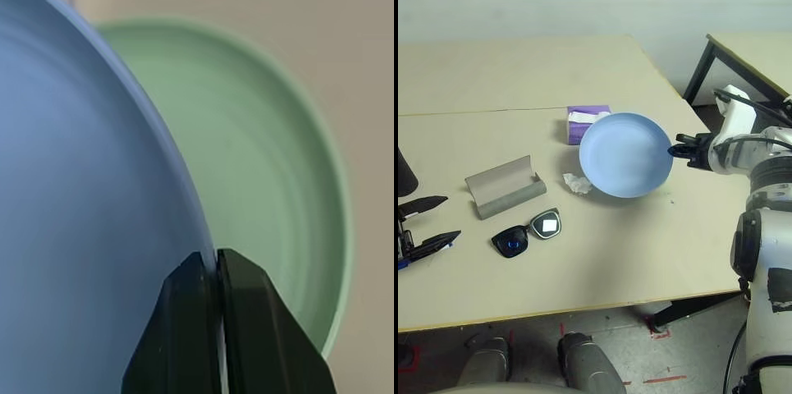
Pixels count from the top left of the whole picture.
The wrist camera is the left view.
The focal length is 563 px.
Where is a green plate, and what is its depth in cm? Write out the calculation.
Pixel: (273, 174)
Edge pixels: (179, 20), (341, 318)
Size in the image = sqrt((341 - 179)^2 + (318 - 20)^2) = 339 px
Actual size ≈ 13.0 cm
Depth = focal length * actual size / size in the image = 563 * 13.0 / 339 = 21.6 cm
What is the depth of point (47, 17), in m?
0.137
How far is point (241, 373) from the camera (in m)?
0.091
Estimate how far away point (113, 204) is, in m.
0.150
